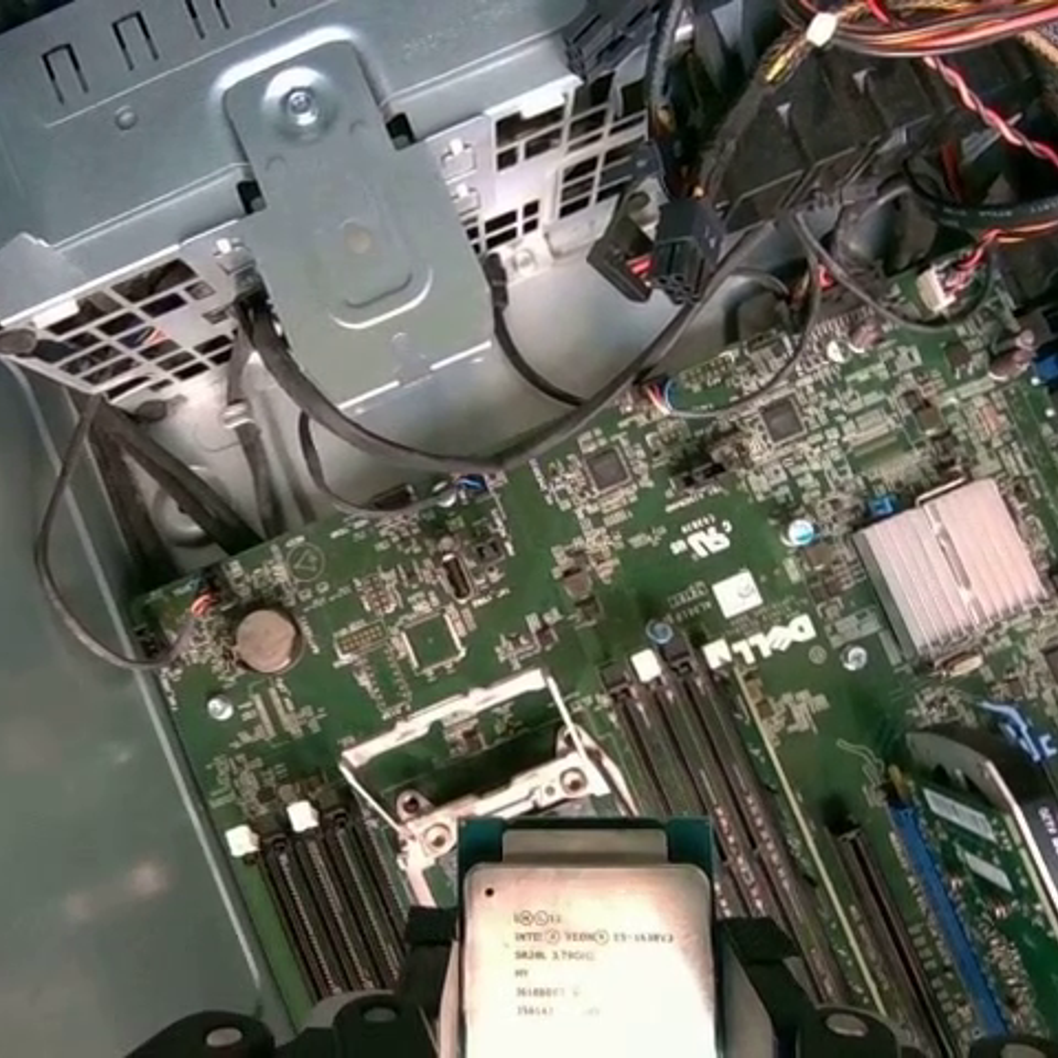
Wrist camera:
> How wide should I open the fingers to get around the finned heatsink in metres?
0.047 metres
> If you measured from the camera, would the grey perforated drive cage or the finned heatsink be closer?
the grey perforated drive cage
> What's the depth to the coin battery in metres?
0.279 metres
